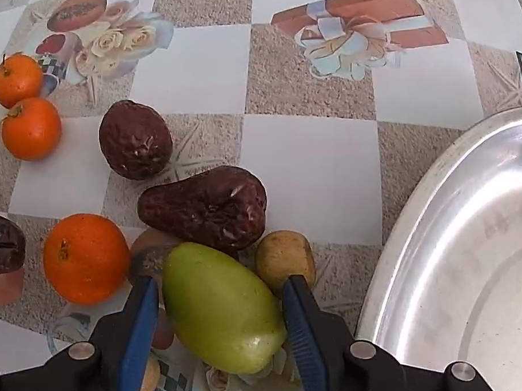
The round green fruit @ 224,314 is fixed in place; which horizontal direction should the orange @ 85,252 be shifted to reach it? Right.
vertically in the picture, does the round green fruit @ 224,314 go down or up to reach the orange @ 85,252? Up.
